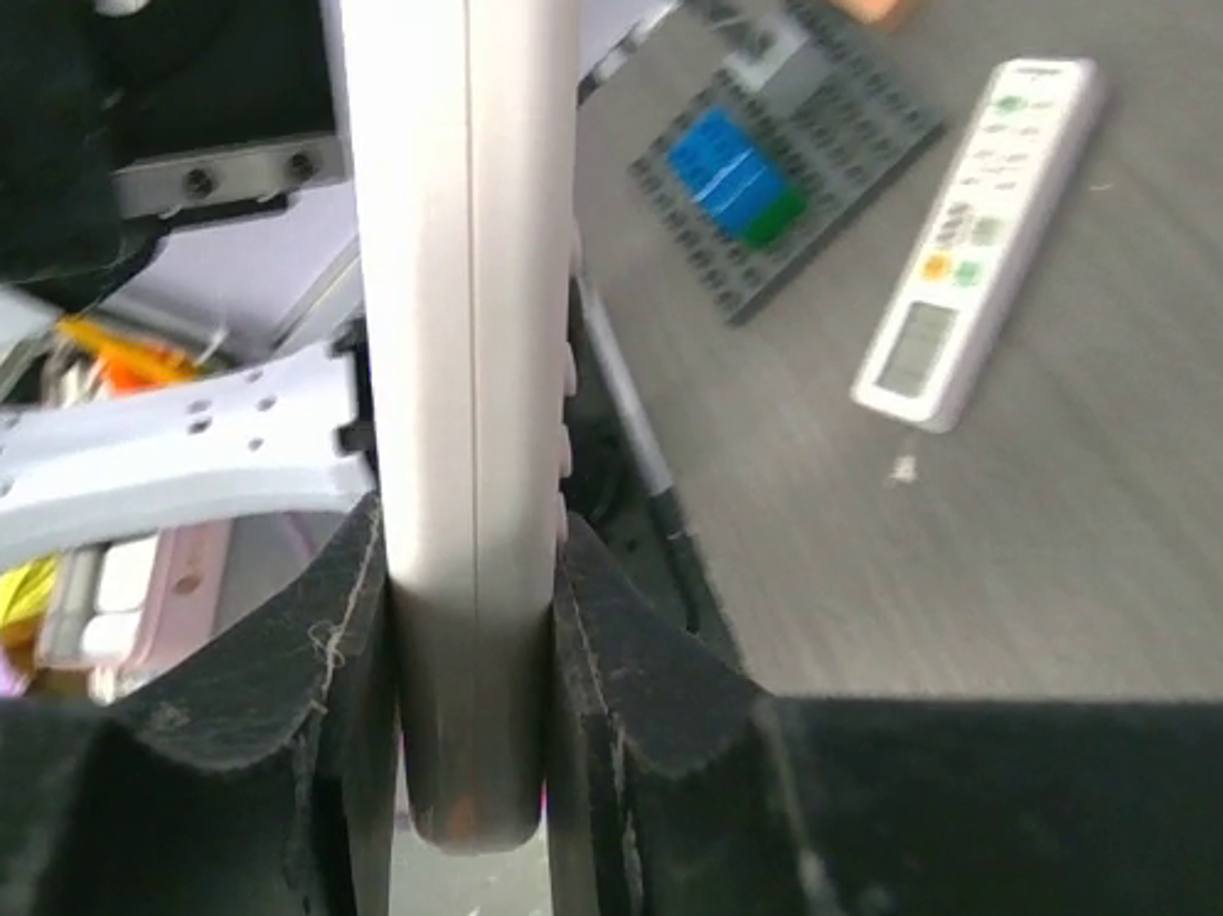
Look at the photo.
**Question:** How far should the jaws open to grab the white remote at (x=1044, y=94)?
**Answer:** 3.9 centimetres

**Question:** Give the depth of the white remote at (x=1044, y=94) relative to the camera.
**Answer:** 40.2 centimetres

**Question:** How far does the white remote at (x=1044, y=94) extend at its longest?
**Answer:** 14.9 centimetres

